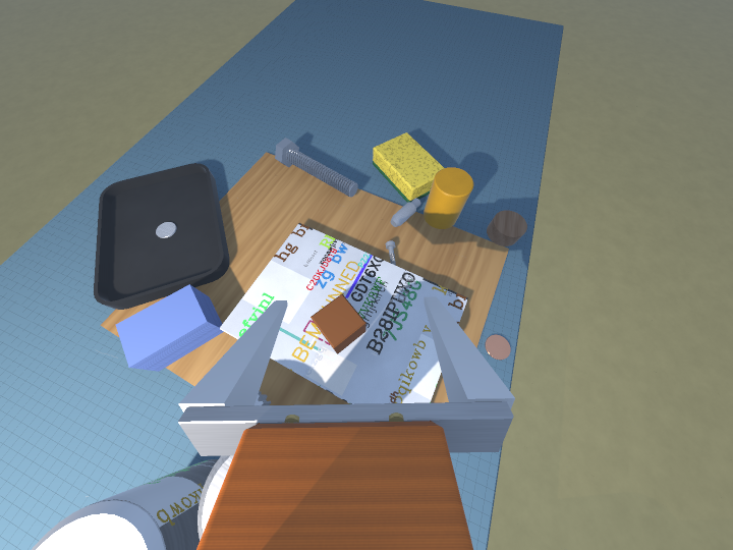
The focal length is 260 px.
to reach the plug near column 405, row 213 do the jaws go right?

Yes.

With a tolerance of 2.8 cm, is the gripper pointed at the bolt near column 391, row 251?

No.

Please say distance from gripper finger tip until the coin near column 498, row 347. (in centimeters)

18.9

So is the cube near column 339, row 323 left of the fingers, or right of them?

left

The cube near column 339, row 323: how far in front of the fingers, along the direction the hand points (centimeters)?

4.7

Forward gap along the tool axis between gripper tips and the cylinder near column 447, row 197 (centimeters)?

15.3

